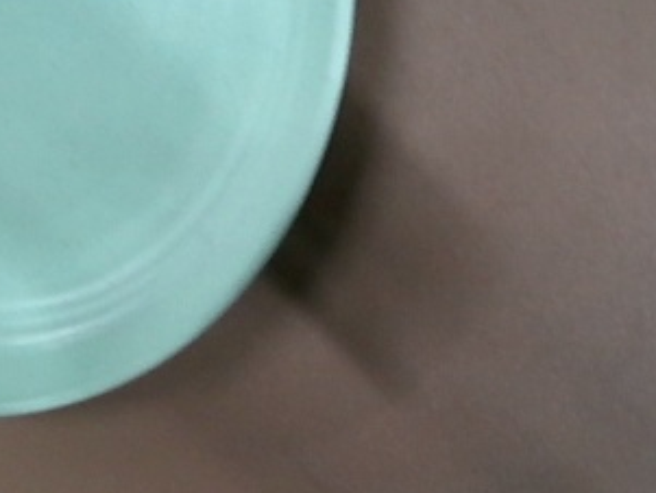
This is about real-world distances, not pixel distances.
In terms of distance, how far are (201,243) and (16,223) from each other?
2.00 inches

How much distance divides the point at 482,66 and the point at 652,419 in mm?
93

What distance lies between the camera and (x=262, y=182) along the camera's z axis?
0.182 m

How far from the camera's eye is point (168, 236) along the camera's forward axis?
7.74 inches

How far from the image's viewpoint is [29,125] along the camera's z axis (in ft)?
0.661

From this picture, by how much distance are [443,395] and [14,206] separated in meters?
0.115

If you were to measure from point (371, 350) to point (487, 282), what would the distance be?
0.033 meters

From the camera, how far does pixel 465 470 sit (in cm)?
21.2

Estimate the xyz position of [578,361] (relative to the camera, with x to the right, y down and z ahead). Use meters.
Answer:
(0.060, 0.027, 0.201)

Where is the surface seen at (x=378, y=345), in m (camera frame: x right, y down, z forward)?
(0.012, 0.025, 0.207)

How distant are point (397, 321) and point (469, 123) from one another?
0.050 meters

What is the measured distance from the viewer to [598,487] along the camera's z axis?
208mm

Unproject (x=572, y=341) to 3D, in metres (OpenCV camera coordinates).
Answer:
(0.058, 0.023, 0.199)

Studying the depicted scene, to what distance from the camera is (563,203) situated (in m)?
0.192

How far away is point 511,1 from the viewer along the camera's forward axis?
18.3 cm

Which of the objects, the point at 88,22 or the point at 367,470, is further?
the point at 367,470

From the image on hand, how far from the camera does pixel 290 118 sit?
0.177 metres

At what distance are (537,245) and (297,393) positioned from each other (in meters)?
0.070

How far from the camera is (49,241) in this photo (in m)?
0.207

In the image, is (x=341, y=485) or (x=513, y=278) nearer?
(x=513, y=278)
